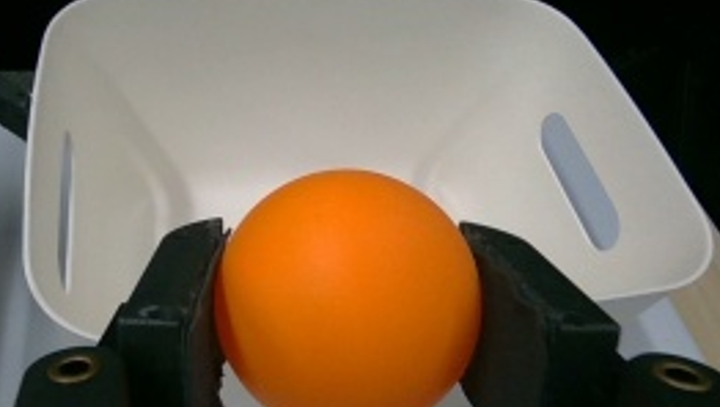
In this image, the depth of the white bin at column 358, row 70 is roughly 355 mm.
The depth of the spot at column 570, row 306 is 76 mm.
The picture puts the spot at column 108, row 136 at a depth of 309 mm.
Measured in 3D, the distance from the white bin at column 358, row 70 to the spot at column 61, row 39 is 165 mm.
The camera is separated from the spot at column 61, row 39 by 255 mm.
The spot at column 570, row 306 and the spot at column 619, row 191 are 257 mm apart.
From where the picture was taken, the spot at column 421, row 9 is about 335 mm away.
The spot at column 108, row 136 and the spot at column 575, row 334 are 291 mm apart.
